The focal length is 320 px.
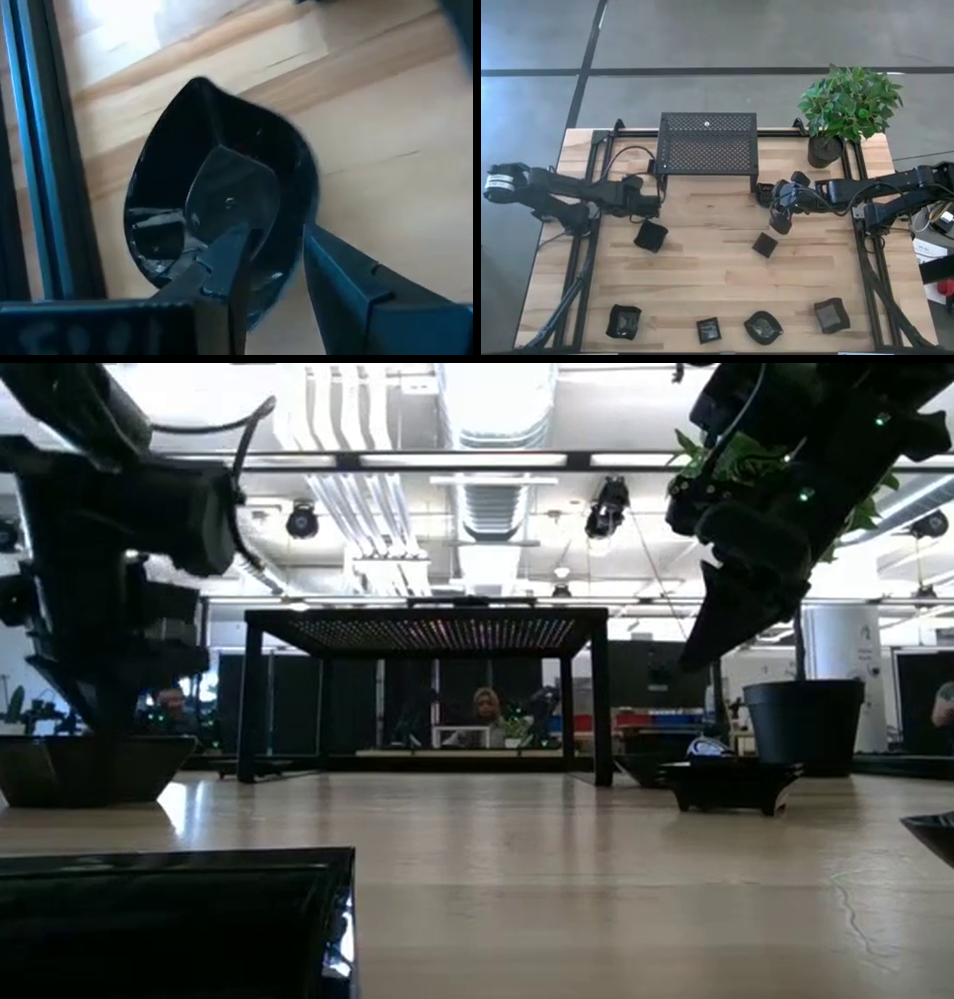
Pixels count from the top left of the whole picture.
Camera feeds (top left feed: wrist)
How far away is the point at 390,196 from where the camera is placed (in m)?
0.132

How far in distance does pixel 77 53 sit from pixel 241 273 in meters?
0.188

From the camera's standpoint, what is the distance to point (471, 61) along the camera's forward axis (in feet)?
0.411

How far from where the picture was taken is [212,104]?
0.498ft

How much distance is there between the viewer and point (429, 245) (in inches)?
4.92

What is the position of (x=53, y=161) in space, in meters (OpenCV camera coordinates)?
(-0.099, -0.008, 0.176)

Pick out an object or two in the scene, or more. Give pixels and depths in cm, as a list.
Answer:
- leaf-shaped plate (213,213): 15.0 cm

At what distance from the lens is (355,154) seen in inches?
5.47

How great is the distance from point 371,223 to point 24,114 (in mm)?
192

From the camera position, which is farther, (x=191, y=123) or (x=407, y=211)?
(x=191, y=123)

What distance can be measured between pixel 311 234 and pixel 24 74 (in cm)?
19.1

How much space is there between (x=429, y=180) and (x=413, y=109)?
31 mm

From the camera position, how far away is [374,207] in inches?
5.26

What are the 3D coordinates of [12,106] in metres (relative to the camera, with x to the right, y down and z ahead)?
(-0.140, -0.044, 0.203)

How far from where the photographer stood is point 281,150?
0.141m

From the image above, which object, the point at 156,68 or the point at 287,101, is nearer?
the point at 287,101

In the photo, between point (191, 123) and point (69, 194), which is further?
point (69, 194)

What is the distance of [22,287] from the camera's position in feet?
0.593
